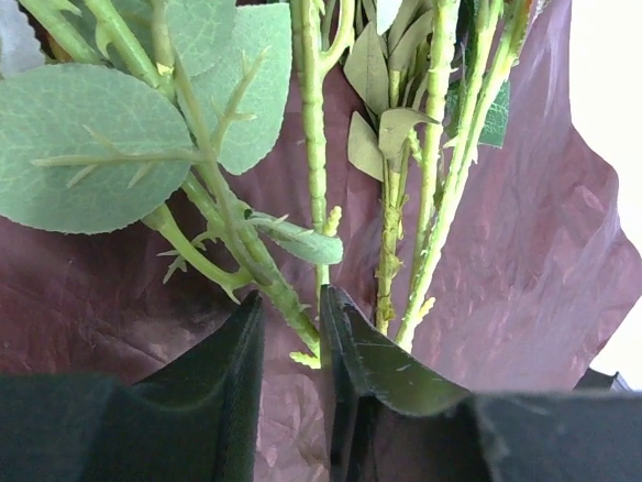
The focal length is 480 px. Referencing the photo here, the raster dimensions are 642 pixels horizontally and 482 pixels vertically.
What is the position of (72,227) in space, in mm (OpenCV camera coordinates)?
(-45, -2, 84)

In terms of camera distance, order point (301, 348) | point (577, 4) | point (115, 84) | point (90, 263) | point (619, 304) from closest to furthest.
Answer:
point (115, 84) < point (90, 263) < point (301, 348) < point (577, 4) < point (619, 304)

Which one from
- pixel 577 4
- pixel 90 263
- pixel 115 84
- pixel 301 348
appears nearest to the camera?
pixel 115 84

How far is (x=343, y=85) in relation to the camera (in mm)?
157

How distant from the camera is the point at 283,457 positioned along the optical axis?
0.18 metres

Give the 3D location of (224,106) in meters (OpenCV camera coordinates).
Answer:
(-0.020, -0.028, 0.096)

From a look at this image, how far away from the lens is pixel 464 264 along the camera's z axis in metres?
0.26

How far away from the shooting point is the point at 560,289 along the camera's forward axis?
0.35 m

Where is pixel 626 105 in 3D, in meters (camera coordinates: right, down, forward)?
(0.258, -0.115, 0.411)

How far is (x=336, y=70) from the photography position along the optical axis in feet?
0.50

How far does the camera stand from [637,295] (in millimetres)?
435

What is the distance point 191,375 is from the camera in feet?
0.26

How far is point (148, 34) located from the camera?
83 millimetres

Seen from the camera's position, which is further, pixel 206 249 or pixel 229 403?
pixel 206 249

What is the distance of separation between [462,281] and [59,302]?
0.673 ft

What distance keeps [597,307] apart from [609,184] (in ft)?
0.38

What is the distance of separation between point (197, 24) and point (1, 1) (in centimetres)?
3.2

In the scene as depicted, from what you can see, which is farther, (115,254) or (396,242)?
(396,242)

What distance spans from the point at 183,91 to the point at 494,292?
0.809 feet

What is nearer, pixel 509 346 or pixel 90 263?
pixel 90 263

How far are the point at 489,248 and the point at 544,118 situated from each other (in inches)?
3.48

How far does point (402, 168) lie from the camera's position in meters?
0.17

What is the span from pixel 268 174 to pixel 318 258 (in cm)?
3.8
